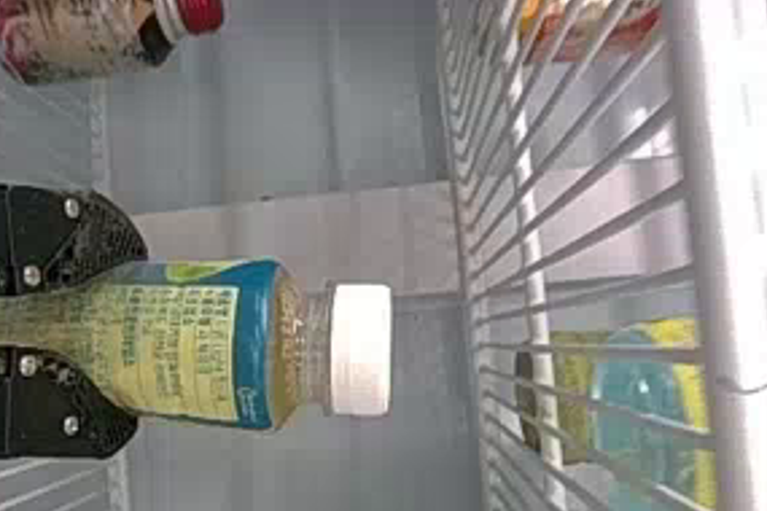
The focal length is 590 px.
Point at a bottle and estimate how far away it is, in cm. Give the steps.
Location: (200, 340)
Endpoints: (115, 270), (115, 402)
Apparent span = 402 - 270 = 132 px
True span ≈ 4.0 cm
Distance from the camera = focal length · true span / apparent span = 590 · 4.0 / 132 = 17.9 cm
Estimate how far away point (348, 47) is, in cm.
46.1
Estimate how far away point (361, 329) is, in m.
0.17
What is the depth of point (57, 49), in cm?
32.3
